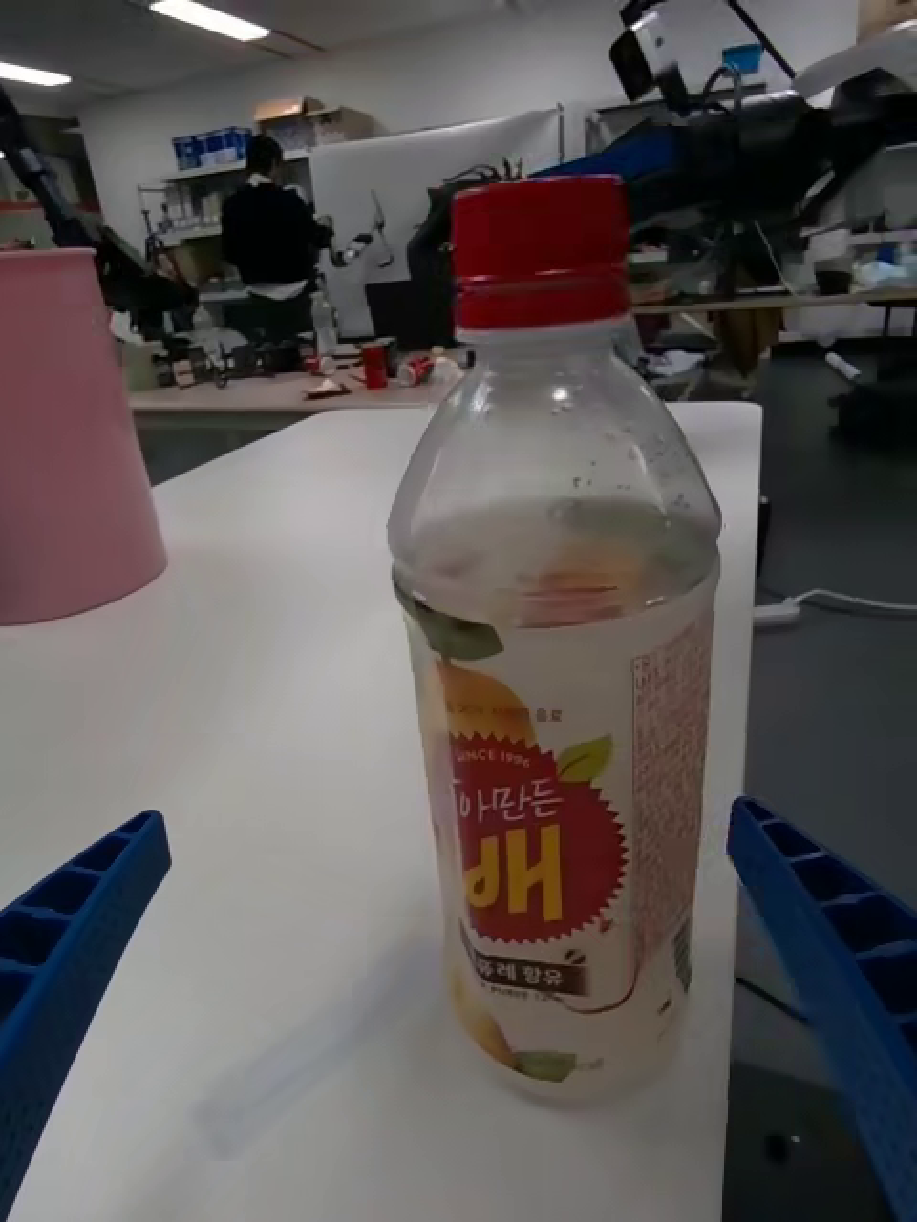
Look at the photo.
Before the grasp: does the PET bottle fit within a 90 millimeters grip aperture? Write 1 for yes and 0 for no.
1
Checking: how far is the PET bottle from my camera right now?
137 millimeters
